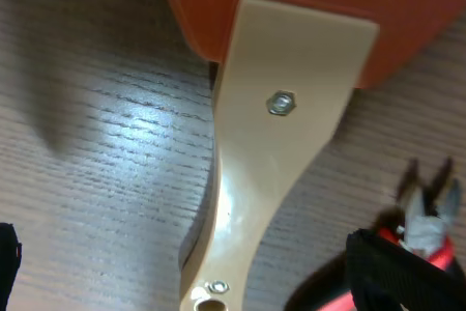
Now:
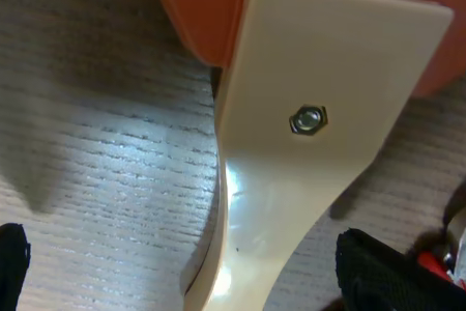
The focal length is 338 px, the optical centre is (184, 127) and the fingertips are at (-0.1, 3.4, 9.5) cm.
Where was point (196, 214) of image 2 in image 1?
[194, 191]
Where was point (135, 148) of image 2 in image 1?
[146, 131]
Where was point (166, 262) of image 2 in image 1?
[167, 237]
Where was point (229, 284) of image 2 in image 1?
[218, 254]
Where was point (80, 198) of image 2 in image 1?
[98, 175]
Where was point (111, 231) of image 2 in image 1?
[122, 206]
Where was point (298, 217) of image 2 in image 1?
[273, 193]
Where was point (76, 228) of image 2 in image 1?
[91, 203]
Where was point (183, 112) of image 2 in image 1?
[187, 101]
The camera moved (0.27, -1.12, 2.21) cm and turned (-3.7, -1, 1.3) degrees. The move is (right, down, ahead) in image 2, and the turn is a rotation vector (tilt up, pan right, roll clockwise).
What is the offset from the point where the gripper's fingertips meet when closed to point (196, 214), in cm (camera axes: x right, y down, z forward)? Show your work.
Same point in image 1: (194, 191)
Lens distortion: small
Corrected for the turn = (194, 191) rotated by (3.7, 1, -1.3) degrees = (201, 168)
Disparity in y = 168 − 214 = -46 px
Pixels from centre = 168 − 127 = 41 px
Depth = (focal length × move down − pixels from centre × move ahead) ÷ disparity = (338 × (-1.12) − 41 × 2.21) ÷ (-46) = (-378.56 − 90.61) ÷ (-46) = -469.17 ÷ (-46) = 10.2 cm
Right of the camera = (x − centre x) × depth ÷ focal length = (196 − 184) × 10.2 ÷ 338 = 0.4 cm
Down from the camera = (y − centre y) × depth ÷ focal length = (214 − 127) × 10.2 ÷ 338 = 2.6 cm
Offset = (right, down, depth) − fingertips = (0.4, 2.6, 10.2) − (-0.1, 3.4, 9.5) = (0.5, -0.8, 0.7) cm
Is that point where the fingertips would close? maybe
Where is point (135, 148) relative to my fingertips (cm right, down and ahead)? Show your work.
Same point in image 1: (146, 131)
Lens distortion: small
Corrected for the turn = (146, 131) rotated by (3.7, 1, -1.3) degrees = (152, 110)
Disparity in y = 110 − 148 = -38 px
Pixels from centre = 110 − 127 = -17 px
Depth = (focal length × move down − pixels from centre × move ahead) ÷ disparity = (338 × (-1.12) − (-17) × 2.21) ÷ (-38) = (-378.56 − (-37.57)) ÷ (-38) = -340.99 ÷ (-38) = 9.0 cm
Right of the camera = (x − centre x) × depth ÷ focal length = (135 − 184) × 9.0 ÷ 338 = -1.3 cm
Down from the camera = (y − centre y) × depth ÷ focal length = (148 − 127) × 9.0 ÷ 338 = 0.6 cm
Offset = (right, down, depth) − fingertips = (-1.3, 0.6, 9.0) − (-0.1, 3.4, 9.5) = (-1.2, -2.8, -0.5) cm
Is that point where the fingertips would close? no
